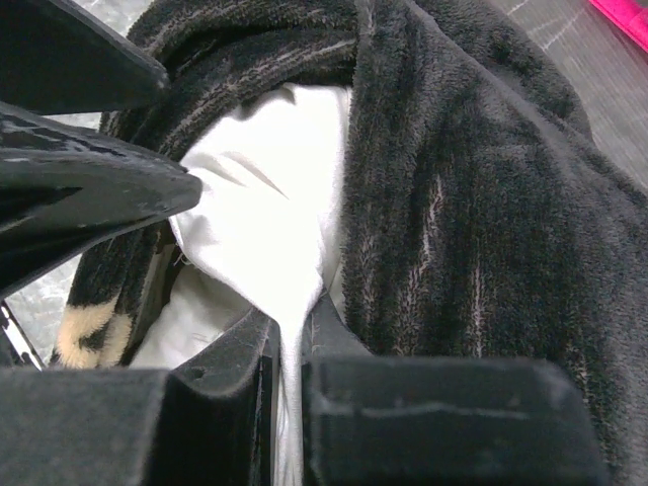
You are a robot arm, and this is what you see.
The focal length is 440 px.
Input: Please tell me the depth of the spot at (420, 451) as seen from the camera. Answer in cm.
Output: 3.0
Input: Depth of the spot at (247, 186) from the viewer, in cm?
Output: 13.5
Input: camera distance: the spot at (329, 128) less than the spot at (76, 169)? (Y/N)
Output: N
